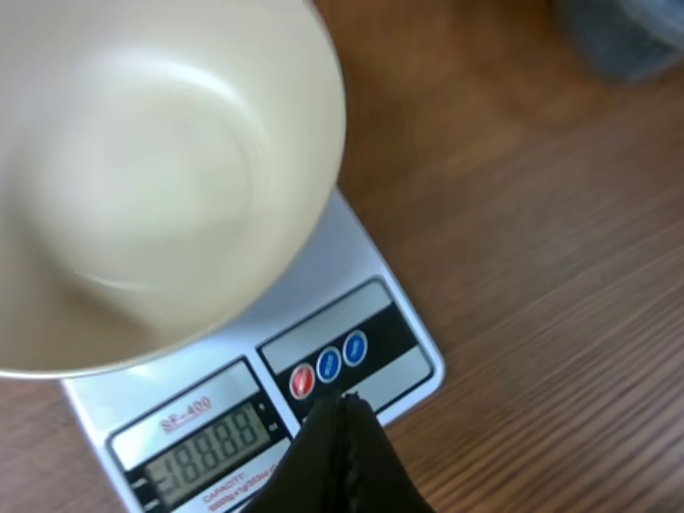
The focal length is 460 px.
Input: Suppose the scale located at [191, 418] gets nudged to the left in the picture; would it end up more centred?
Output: no
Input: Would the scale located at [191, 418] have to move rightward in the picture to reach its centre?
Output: yes
